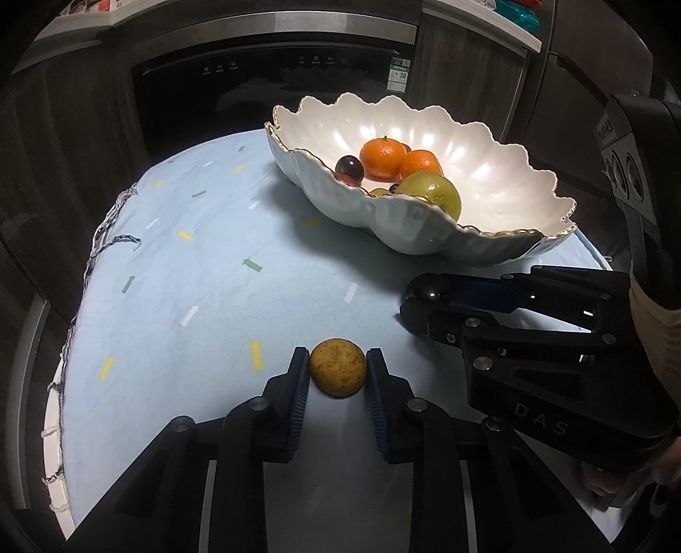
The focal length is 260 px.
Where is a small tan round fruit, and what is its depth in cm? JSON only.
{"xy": [336, 361], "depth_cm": 10.6}
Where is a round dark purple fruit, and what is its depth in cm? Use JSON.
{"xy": [348, 166], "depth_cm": 20.5}
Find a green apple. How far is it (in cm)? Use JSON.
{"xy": [429, 185], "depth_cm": 15.3}
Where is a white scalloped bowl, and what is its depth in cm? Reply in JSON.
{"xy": [514, 215], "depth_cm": 20.5}
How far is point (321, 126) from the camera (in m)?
0.239
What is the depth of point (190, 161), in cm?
25.4
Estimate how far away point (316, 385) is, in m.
0.118
